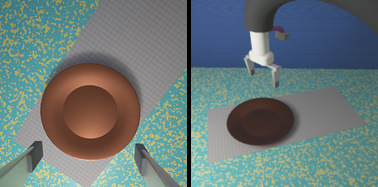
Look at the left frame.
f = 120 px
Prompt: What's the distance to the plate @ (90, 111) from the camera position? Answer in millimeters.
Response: Somewhere near 316 millimeters.

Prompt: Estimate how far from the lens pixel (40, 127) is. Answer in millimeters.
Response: That's 336 millimeters.

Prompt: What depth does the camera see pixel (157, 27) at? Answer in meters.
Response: The camera is 0.283 meters from pixel (157, 27).

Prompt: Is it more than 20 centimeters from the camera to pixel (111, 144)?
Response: Yes.

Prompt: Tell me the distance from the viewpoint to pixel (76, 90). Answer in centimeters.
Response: Roughly 31.1 centimeters from the viewpoint.

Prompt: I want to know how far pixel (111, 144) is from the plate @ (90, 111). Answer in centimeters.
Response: Somewhere around 10.5 centimeters.

